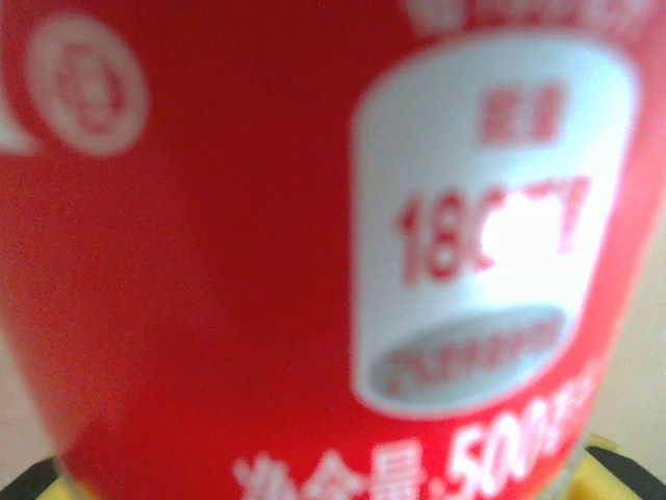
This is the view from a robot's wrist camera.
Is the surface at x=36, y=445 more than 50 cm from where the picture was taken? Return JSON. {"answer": false}
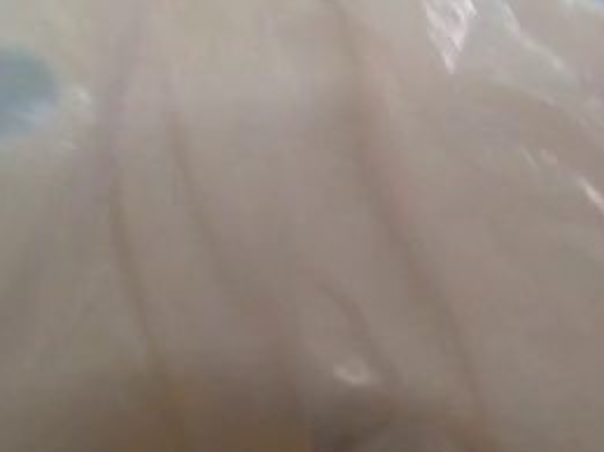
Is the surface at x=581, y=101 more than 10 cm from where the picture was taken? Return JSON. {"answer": true}
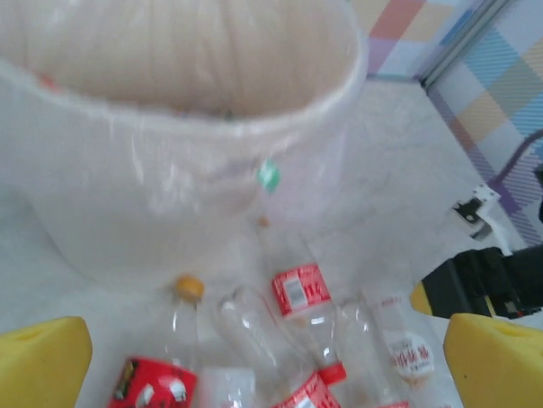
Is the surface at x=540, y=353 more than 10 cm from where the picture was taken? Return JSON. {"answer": false}
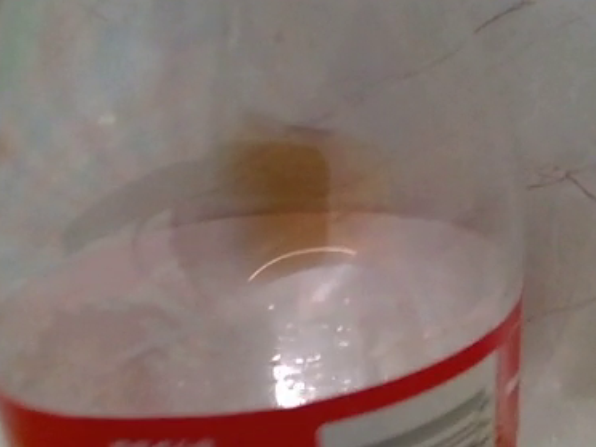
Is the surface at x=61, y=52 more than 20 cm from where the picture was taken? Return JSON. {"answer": false}
